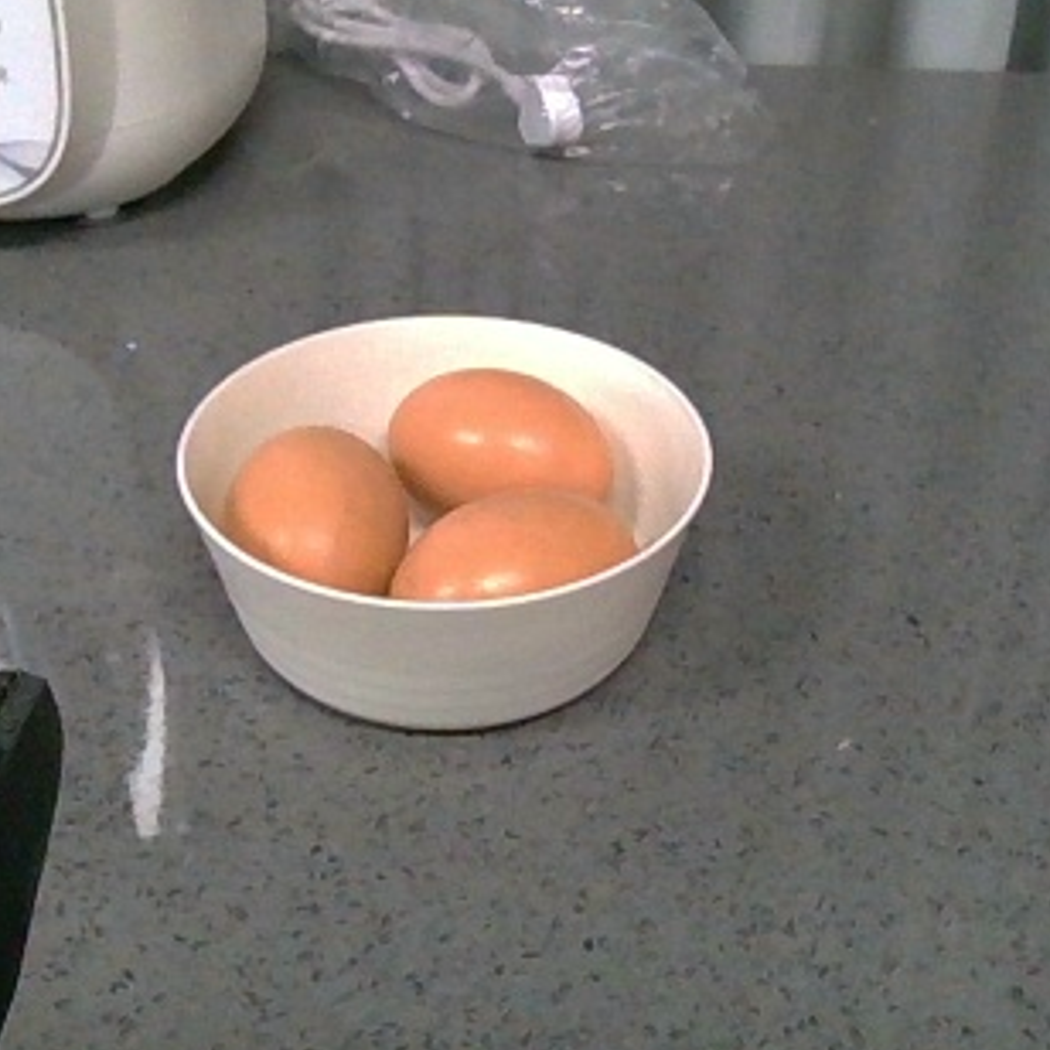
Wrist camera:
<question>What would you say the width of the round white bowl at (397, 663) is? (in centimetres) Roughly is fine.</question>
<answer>11 cm</answer>
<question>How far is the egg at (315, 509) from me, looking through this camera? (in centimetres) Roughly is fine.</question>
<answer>29 cm</answer>
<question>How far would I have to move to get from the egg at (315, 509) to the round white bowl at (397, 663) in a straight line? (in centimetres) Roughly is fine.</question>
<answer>4 cm</answer>
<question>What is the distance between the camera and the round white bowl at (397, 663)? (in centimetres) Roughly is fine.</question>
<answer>27 cm</answer>
